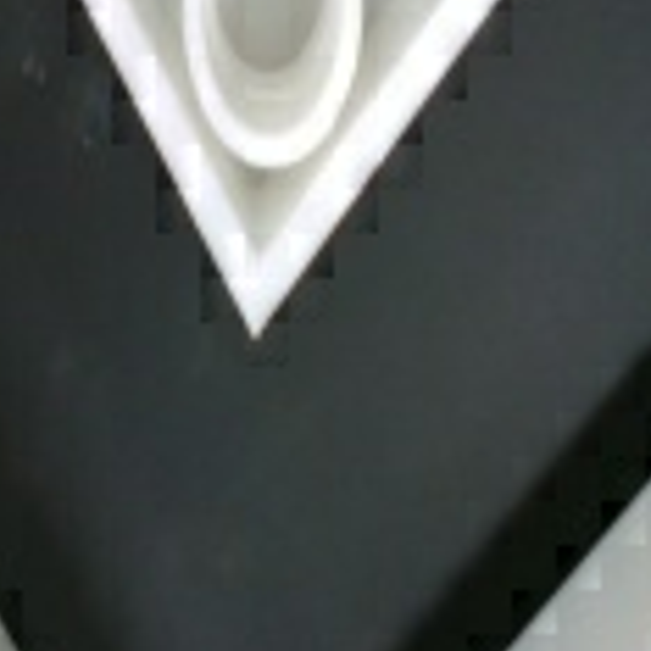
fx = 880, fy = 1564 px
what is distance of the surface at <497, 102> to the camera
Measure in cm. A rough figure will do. 19
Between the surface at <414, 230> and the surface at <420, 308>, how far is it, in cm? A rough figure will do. 1
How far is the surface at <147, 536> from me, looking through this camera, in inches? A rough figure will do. 8
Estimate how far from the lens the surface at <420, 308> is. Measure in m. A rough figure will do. 0.20
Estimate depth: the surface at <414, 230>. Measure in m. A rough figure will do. 0.20
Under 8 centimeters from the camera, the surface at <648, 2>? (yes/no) no
